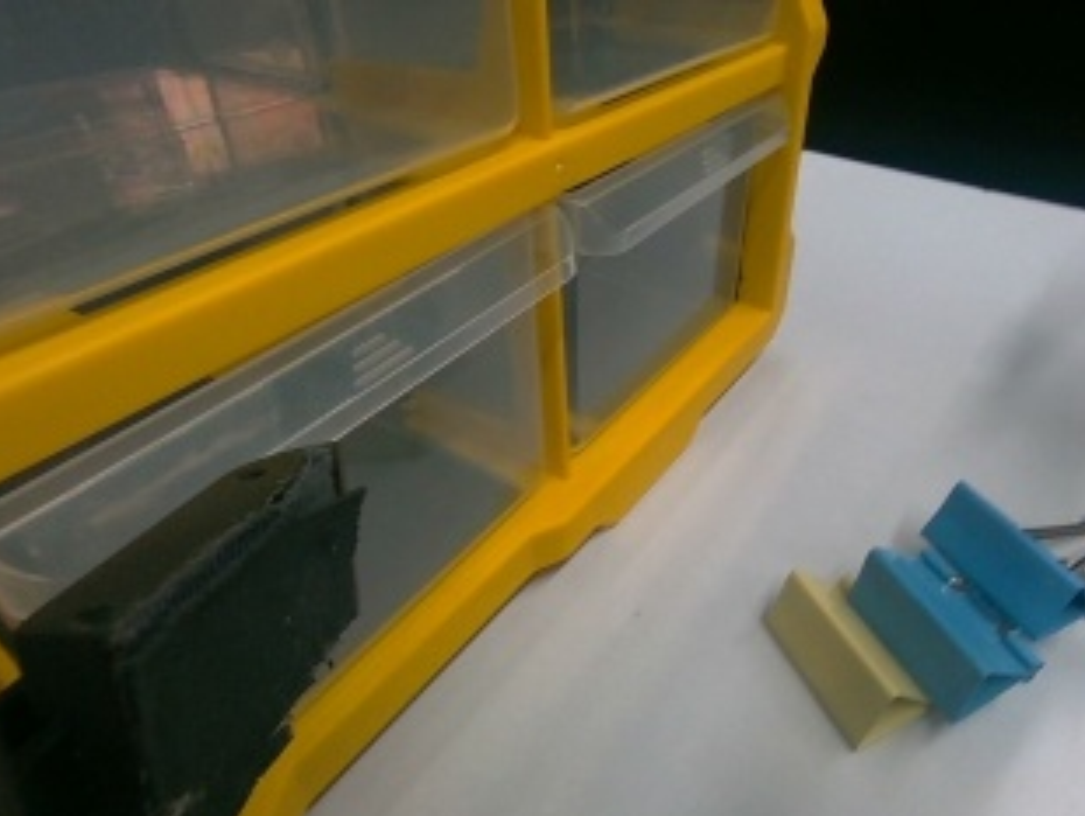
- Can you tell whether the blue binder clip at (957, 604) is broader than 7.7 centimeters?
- No.
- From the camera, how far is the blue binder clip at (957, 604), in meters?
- 0.194 meters.
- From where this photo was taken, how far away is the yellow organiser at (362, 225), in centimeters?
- 12.6 centimeters.
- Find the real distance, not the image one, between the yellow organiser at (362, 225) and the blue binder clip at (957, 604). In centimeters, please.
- 16.4 centimeters.
